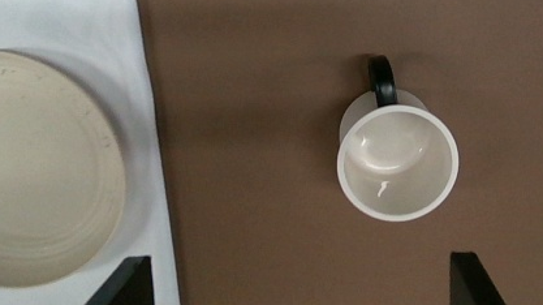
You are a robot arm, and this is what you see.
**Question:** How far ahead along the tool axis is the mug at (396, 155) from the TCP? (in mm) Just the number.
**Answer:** 309

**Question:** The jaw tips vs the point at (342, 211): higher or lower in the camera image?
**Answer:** lower

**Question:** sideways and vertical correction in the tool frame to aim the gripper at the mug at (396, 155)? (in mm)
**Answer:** 72 right and 49 down

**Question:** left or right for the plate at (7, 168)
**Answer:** left

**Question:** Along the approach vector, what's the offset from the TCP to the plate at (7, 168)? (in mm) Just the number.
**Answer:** 304

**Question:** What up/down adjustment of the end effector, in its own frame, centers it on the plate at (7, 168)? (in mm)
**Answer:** 60 down

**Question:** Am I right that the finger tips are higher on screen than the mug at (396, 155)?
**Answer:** no

